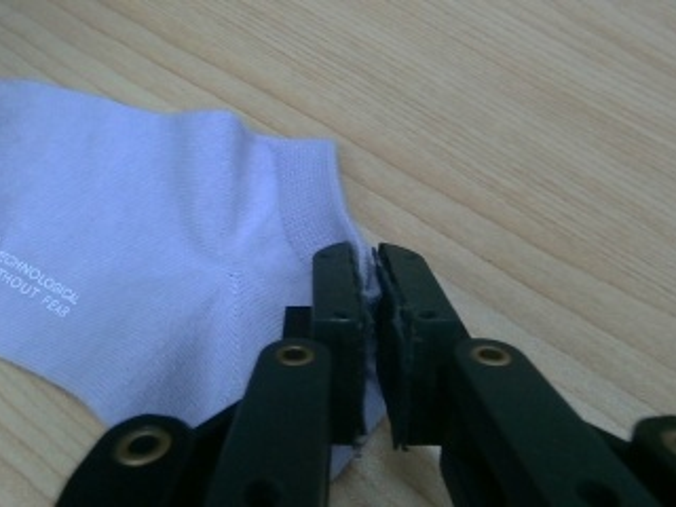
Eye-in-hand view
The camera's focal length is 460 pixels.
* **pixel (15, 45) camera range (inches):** 6
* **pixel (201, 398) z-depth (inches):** 3
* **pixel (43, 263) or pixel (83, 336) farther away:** pixel (43, 263)
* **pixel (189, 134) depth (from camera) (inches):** 5
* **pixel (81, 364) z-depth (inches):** 4
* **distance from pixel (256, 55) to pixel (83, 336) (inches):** 4
